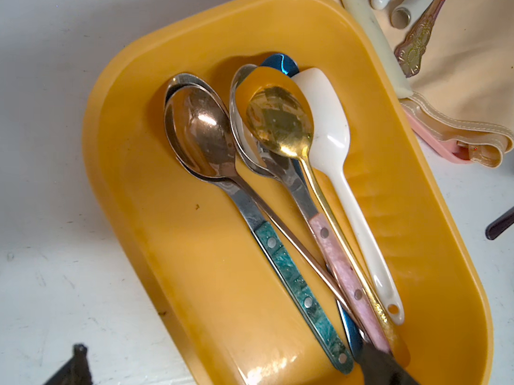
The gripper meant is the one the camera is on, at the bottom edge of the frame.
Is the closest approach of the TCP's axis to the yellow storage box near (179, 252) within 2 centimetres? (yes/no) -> No.
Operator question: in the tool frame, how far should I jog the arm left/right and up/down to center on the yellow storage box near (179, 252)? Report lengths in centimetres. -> 2.8 centimetres to the left, 3.2 centimetres down.
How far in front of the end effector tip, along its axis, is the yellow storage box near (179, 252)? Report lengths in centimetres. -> About 9.2 centimetres.
